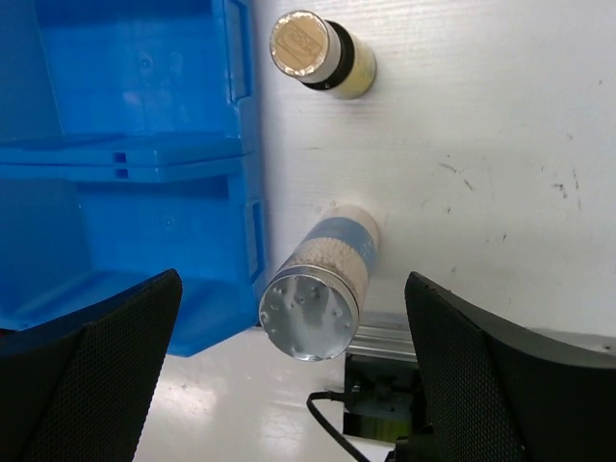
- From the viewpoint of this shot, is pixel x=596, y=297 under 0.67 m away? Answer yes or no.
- yes
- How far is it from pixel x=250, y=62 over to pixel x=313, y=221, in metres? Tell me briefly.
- Straight-line distance, pixel x=250, y=62 to pixel x=313, y=221: 0.15 m.
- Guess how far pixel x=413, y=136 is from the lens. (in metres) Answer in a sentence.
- Pixel x=413, y=136 is at a depth of 0.31 m.
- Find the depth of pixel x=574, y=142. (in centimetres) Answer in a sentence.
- The camera sees pixel x=574, y=142 at a depth of 28 cm.
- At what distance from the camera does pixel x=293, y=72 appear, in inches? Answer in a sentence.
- From the viewpoint of this photo, pixel x=293, y=72 is 7 in away.
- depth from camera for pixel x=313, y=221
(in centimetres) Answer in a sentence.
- The distance from the camera to pixel x=313, y=221 is 35 cm.
